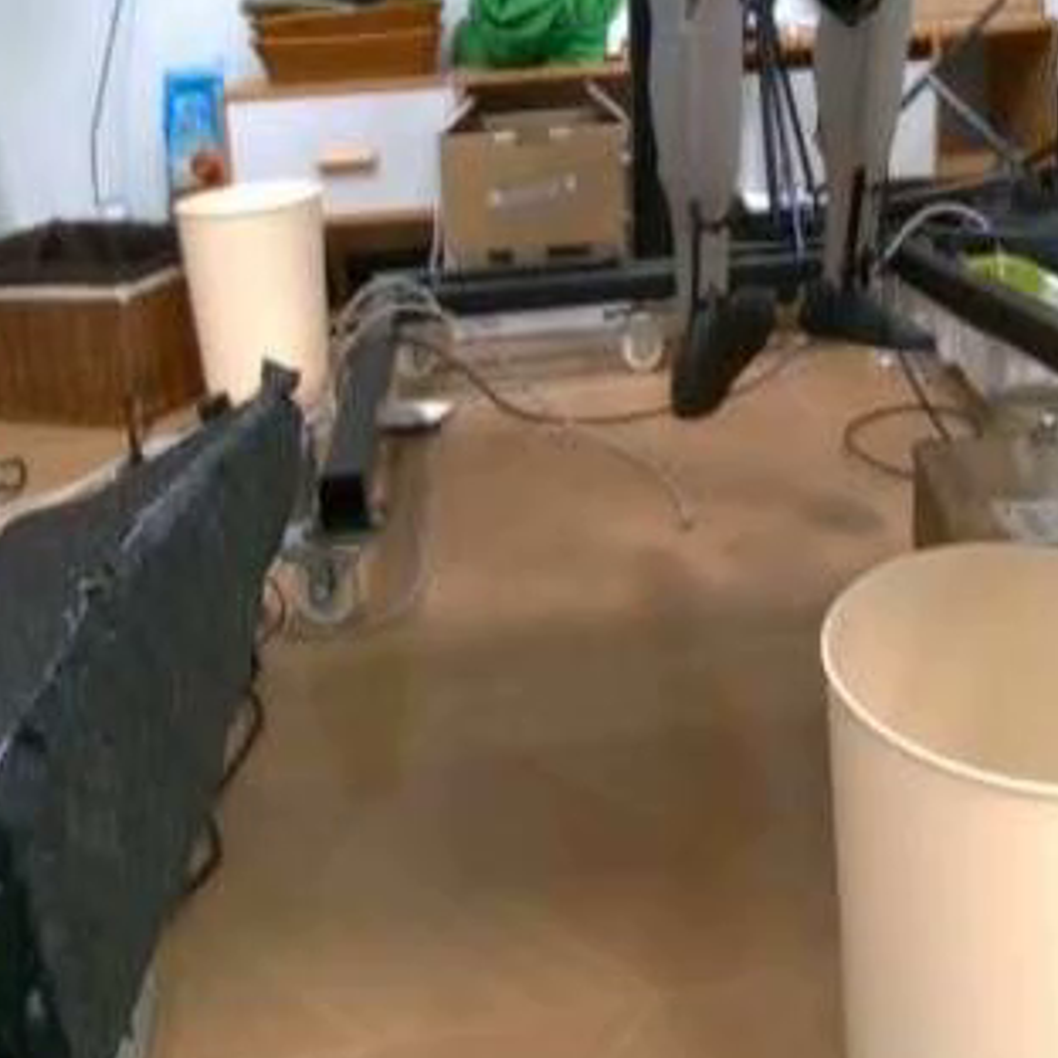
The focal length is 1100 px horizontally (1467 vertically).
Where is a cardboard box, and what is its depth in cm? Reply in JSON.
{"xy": [534, 181], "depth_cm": 209.7}
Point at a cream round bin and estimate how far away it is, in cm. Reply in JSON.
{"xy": [1046, 713], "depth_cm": 67.8}
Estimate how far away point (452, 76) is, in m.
2.235
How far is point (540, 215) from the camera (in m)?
2.115
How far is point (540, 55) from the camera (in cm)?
224.3
